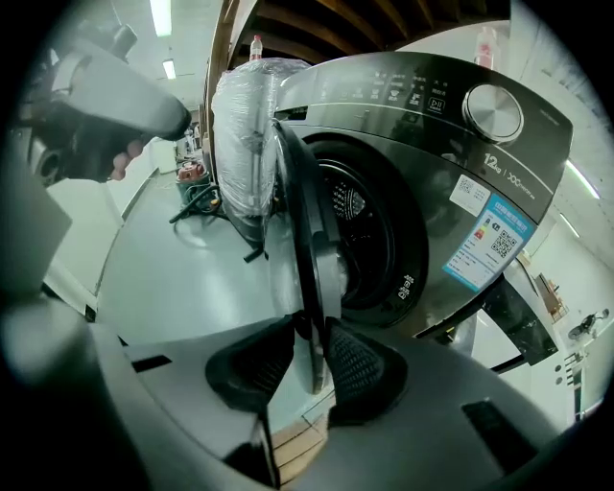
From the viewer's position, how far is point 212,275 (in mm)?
773

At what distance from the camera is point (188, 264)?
2.614 feet

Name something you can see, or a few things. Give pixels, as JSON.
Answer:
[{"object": "washing machine", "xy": [433, 143]}, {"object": "door", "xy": [296, 220]}]

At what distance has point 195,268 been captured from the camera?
0.789 meters

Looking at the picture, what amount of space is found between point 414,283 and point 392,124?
22.9 centimetres

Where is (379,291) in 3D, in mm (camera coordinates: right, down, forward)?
(141, 87, 268)

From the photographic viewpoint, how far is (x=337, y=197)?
0.282 metres

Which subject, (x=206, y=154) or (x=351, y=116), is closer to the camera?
(x=351, y=116)

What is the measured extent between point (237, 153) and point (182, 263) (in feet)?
2.557

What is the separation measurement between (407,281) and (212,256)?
104.4 centimetres

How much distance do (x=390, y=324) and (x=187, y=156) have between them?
523.7 cm

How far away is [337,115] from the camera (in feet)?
0.610

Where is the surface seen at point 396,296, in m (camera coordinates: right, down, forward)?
(0.161, 0.090, 0.236)

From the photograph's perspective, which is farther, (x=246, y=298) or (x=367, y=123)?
(x=246, y=298)

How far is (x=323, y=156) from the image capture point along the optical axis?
25.0 cm

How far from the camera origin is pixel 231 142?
0.612m

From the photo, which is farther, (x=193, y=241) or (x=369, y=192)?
(x=193, y=241)

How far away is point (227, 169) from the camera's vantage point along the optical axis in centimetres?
73.7
